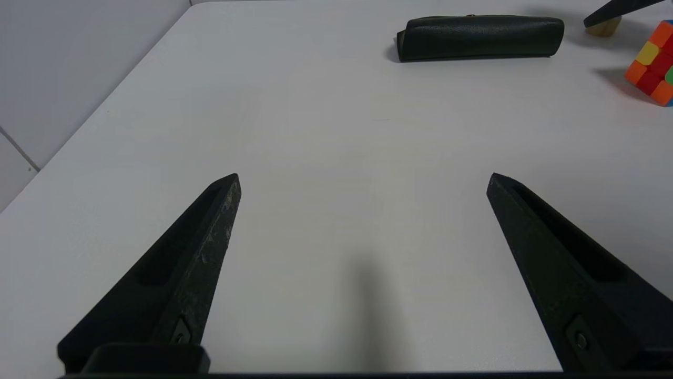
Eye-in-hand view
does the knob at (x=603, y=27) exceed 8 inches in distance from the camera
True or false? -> true
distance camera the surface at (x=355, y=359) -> 6.3 inches
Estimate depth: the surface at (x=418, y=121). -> 11.7 inches
